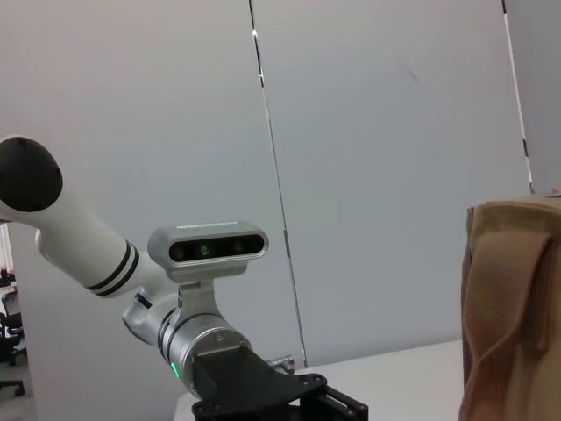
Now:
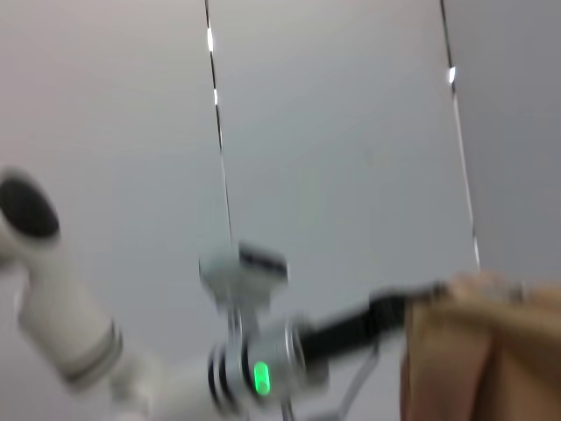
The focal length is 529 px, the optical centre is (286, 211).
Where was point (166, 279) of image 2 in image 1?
[216, 207]
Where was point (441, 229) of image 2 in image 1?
[491, 145]
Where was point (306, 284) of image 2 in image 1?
[352, 207]
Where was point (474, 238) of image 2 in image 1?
[526, 152]
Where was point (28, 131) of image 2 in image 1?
[71, 65]
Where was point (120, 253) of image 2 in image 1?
[170, 184]
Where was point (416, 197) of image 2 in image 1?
[465, 113]
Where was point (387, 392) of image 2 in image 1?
[436, 308]
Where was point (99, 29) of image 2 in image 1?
out of view
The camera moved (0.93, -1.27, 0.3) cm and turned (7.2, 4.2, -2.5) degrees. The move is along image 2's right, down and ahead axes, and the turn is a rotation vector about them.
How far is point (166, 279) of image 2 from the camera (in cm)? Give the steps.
Match in image 1: (216, 207)
Lens distortion: small
Without the rotation = (216, 207) rotated by (-7.2, -4.2, 2.5) degrees = (174, 270)
Shift in y = 270 - 279 = -9 px, too small to triangulate
Depth ≈ 79.5 cm
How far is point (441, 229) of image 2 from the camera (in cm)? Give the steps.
Match in image 1: (491, 145)
Lens distortion: small
Without the rotation = (491, 145) rotated by (-7.2, -4.2, 2.5) degrees = (447, 221)
Shift in y = 221 - 229 = -8 px, too small to triangulate
Depth ≈ 87.5 cm
